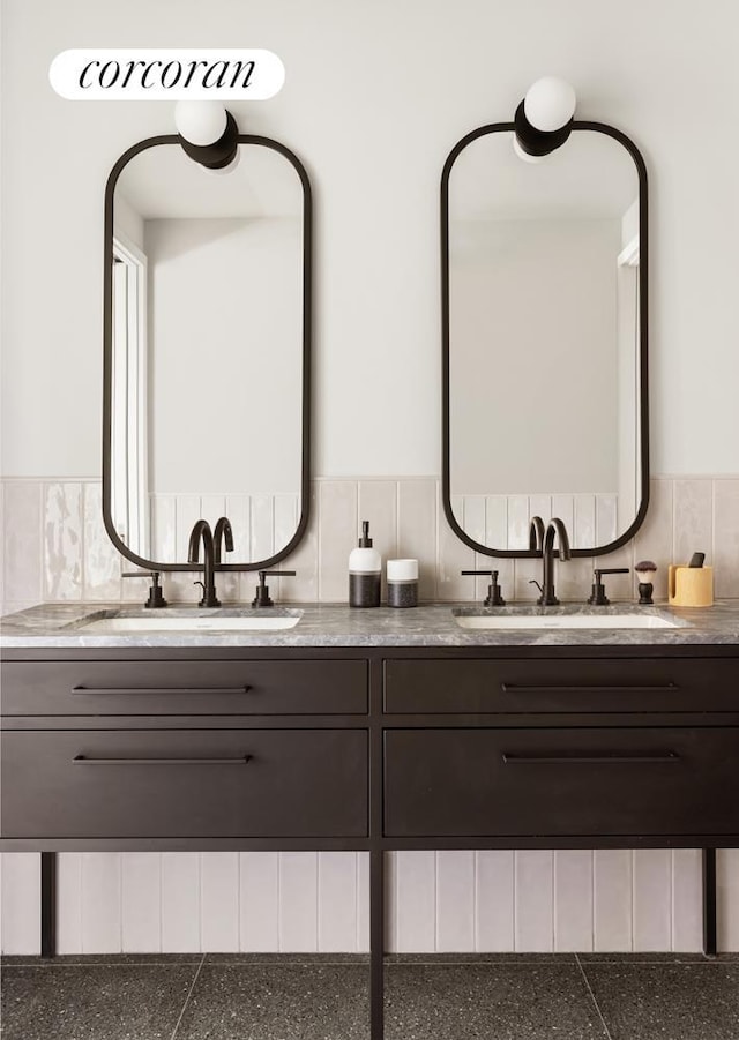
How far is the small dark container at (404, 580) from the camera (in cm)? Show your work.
Edge pixels: (402, 558), (402, 608)
True span ≈ 12.6 cm
Span in pixels = 608 - 558 = 50 px
Focal length ≈ 760 px
Depth = focal length * true span / span in pixels = 760 * 12.6 / 50 = 191.5 cm
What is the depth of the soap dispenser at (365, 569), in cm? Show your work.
Edge pixels: (365, 521), (365, 608)
True span ≈ 22.3 cm
Span in pixels = 608 - 521 = 87 px
Depth = focal length * true span / span in pixels = 760 * 22.3 / 87 = 194.8 cm
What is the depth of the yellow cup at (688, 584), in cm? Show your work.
Edge pixels: (667, 587), (714, 587)
True span ≈ 11.6 cm
Span in pixels = 714 - 667 = 47 px
Depth = focal length * true span / span in pixels = 760 * 11.6 / 47 = 187.6 cm
